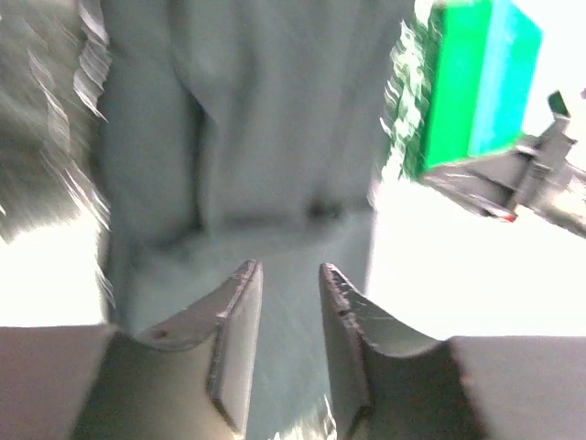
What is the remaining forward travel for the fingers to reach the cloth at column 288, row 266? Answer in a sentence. Only counting the approach direction, the cloth at column 288, row 266 is forward of the fingertip plane by 91 mm.
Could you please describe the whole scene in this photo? A dark grey, wrinkled cloth-like item lies on a bright white surface, with two dark gripper fingers reaching in from the bottom edge. At the upper right there is a bright green and teal object beside a dark mechanical-looking item, and at the left there is a dark, shiny, crinkled area. The picture is somewhat blurry and the white surface looks overexposed.
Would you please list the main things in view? Gripper fingers, dark grey cloth, green and teal object, dark mechanical-looking item, shiny crinkled material, white surface.
